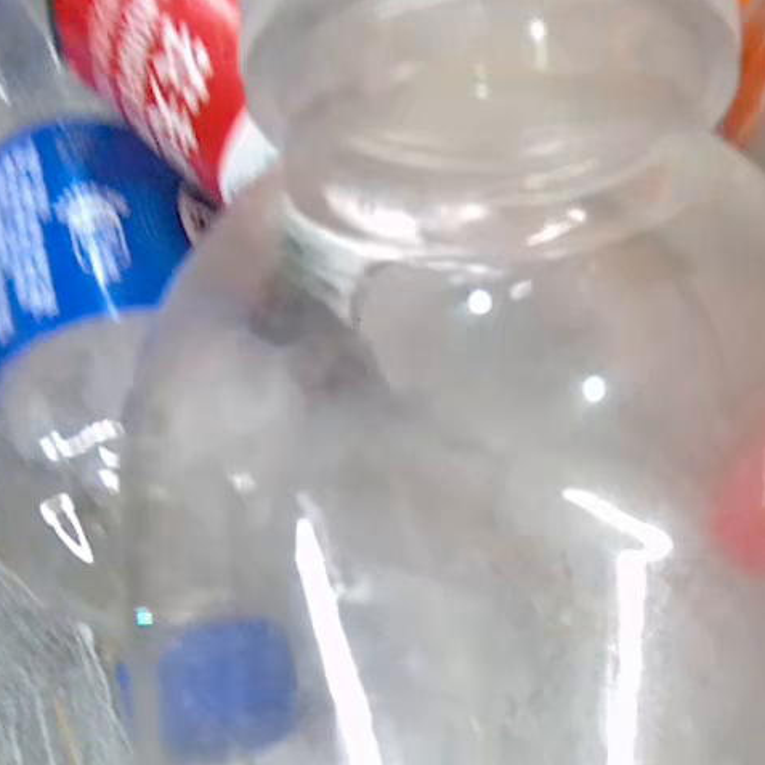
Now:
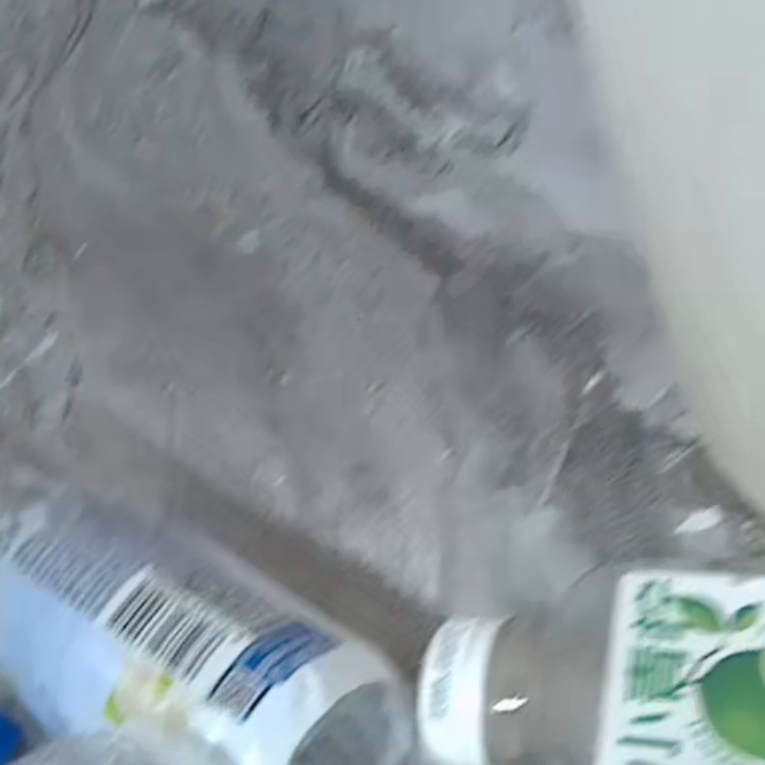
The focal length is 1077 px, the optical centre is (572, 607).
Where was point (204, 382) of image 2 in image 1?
out of view
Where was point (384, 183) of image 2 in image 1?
out of view
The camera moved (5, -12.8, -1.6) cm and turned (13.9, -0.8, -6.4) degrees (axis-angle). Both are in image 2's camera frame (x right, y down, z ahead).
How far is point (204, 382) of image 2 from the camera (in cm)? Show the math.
In image 1: out of view, so can't triangulate
Depth by eye ~ 38.6 cm
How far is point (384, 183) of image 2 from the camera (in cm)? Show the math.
In image 1: out of view, so can't triangulate
Depth by eye ~ 41.1 cm
